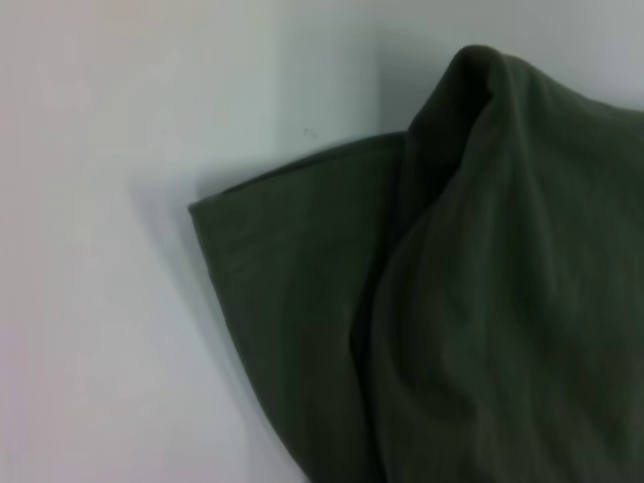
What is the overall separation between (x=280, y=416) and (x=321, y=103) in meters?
0.096

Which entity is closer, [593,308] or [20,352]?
[20,352]

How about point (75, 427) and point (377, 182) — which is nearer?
point (75, 427)

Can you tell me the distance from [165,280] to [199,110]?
0.050 meters

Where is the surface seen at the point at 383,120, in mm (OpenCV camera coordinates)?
(22, -41, 201)

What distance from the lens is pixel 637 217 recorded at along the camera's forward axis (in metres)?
0.203

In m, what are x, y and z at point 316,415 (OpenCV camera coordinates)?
(0.000, 0.050, 0.181)

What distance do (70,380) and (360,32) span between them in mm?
136

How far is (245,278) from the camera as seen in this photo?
6.83 inches

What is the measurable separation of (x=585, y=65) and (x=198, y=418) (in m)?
0.196

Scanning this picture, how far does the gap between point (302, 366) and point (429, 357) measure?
0.120ft

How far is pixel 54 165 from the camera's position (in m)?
0.158

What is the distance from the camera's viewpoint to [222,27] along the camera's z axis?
0.181m

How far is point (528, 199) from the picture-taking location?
0.175 meters

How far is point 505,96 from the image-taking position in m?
0.166

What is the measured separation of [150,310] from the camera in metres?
0.165

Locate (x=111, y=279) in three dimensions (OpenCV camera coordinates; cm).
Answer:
(-5.4, 0.9, 16.2)

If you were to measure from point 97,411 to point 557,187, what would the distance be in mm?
146

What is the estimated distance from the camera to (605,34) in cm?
24.9

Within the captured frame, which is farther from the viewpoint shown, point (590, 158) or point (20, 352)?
point (590, 158)

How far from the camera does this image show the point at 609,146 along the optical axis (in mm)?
195
